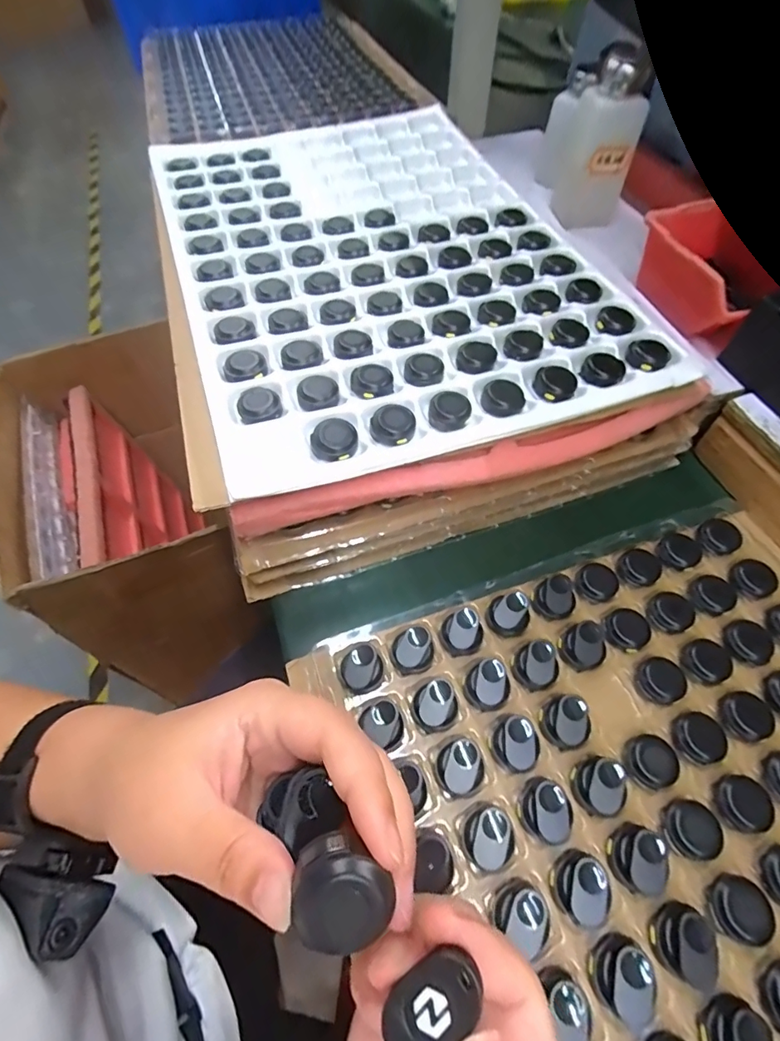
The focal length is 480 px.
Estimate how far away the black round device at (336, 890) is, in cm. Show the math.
Endpoints: (345, 824), (345, 957)
Actual size ≈ 3.9 cm
Size in the image = 957 - 824 = 133 px
Depth = focal length · actual size / size in the image = 480 · 3.9 / 133 = 14.1 cm
